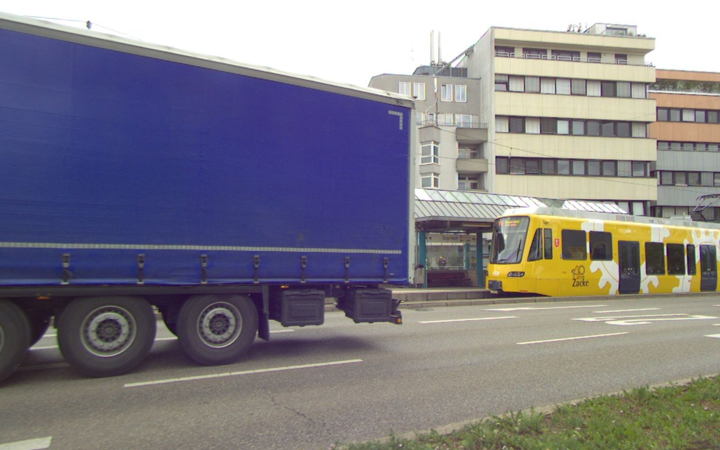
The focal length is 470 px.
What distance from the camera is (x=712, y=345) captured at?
24.2 feet

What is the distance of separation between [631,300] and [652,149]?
145ft

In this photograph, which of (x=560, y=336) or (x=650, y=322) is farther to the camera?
(x=650, y=322)

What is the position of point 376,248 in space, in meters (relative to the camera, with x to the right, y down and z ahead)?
(0.26, 0.35, 7.32)

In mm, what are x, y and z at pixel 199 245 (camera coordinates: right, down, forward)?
(-2089, 256, 6095)

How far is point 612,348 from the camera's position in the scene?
7.15 metres

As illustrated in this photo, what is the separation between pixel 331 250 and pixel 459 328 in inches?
148

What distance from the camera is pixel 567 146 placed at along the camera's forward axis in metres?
45.8

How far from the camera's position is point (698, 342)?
307 inches

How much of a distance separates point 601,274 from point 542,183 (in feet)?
88.7

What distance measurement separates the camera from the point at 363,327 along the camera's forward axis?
9.49 meters

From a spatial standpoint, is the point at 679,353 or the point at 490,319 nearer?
the point at 679,353

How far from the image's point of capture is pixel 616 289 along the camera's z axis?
20.3 meters

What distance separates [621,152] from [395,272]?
1865 inches

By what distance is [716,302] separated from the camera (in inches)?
615

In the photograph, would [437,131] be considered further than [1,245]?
Yes

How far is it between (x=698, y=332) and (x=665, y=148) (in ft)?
173

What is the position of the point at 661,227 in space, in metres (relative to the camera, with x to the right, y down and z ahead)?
(14.37, 0.11, 22.22)

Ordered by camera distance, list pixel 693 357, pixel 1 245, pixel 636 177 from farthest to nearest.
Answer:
pixel 636 177 > pixel 693 357 > pixel 1 245

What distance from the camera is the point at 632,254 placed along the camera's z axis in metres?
21.0

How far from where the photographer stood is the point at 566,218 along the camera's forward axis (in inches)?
748

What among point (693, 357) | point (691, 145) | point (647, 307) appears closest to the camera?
point (693, 357)

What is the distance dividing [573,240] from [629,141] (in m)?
31.1
